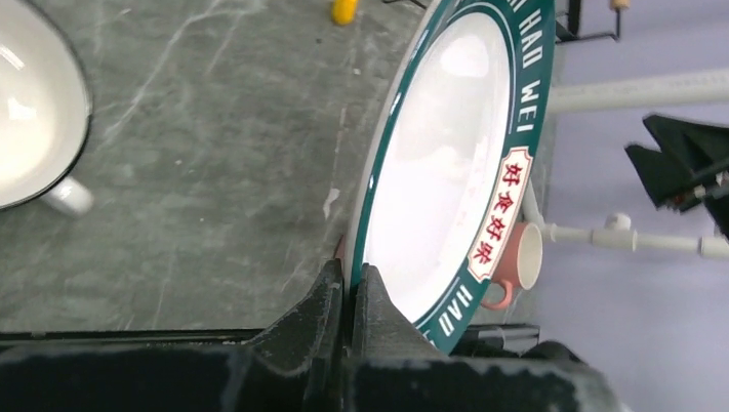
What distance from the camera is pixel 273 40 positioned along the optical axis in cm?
37.0

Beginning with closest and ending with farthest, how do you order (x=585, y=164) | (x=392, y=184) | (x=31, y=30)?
(x=392, y=184), (x=31, y=30), (x=585, y=164)

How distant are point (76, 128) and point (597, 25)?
0.99m

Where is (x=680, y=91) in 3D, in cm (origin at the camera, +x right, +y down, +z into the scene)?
(24.7, -8.9, 33.9)

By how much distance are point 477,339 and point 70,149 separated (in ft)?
1.94

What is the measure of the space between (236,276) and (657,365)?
746mm

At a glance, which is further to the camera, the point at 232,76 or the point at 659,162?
the point at 659,162

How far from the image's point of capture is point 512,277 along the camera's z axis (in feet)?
1.72

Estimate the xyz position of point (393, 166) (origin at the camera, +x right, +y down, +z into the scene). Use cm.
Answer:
(1.1, -1.5, 17.6)

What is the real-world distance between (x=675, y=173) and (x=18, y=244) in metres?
0.58

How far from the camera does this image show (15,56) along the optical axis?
224 millimetres

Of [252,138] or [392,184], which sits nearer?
[392,184]

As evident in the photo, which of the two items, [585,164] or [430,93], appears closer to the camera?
[430,93]

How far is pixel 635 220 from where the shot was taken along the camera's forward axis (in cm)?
79.4

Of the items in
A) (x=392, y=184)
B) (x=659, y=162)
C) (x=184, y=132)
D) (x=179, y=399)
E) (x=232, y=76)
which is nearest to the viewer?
(x=179, y=399)

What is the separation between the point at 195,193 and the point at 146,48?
0.10 metres

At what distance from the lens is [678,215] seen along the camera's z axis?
755 mm

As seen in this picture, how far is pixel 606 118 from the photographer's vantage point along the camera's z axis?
0.86 m

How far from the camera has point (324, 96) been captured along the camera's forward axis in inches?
16.33

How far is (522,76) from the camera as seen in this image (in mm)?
237

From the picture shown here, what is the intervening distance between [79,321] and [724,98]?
477mm

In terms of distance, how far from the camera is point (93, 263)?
0.28m

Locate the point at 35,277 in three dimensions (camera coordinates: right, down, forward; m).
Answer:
(-0.188, 0.041, 0.253)
